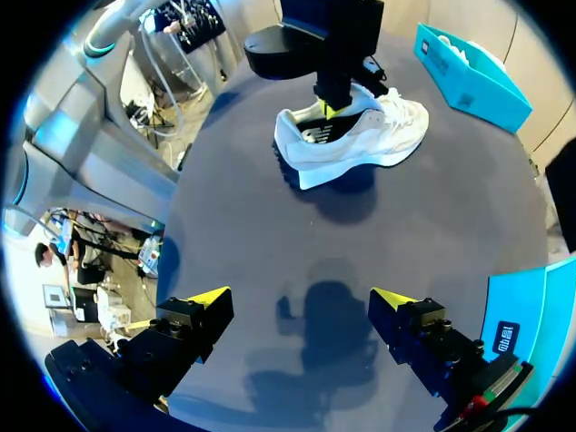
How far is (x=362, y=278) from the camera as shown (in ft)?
0.801

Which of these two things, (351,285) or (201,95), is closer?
(351,285)

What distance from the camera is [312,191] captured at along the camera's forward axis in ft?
0.991

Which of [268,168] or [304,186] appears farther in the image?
[268,168]

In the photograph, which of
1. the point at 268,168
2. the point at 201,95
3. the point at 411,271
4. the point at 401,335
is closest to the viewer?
the point at 401,335

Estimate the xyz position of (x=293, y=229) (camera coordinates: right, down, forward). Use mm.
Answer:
(9, 20, 290)

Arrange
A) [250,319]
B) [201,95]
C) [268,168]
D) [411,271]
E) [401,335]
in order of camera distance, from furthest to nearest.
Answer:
1. [201,95]
2. [268,168]
3. [250,319]
4. [411,271]
5. [401,335]

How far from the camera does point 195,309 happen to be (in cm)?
7.2

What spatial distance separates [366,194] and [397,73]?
0.418 m

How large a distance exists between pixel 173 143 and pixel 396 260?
217.1 cm

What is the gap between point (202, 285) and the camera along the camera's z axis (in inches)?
11.71

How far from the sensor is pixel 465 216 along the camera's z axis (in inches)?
8.78

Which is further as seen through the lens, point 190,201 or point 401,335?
point 190,201

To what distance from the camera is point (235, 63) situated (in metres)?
1.332

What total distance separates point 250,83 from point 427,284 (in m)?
0.627

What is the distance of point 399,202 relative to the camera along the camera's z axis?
26.2 cm

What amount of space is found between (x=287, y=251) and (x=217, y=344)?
0.209 metres

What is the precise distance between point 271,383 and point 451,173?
0.483 m

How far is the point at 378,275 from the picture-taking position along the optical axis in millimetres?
240

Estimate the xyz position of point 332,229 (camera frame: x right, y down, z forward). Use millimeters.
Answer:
(66, 19, 276)

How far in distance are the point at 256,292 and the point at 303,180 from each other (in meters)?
0.188

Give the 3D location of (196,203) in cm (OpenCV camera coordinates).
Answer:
(-18.3, -2.5, 35.3)

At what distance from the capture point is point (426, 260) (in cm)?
22.6
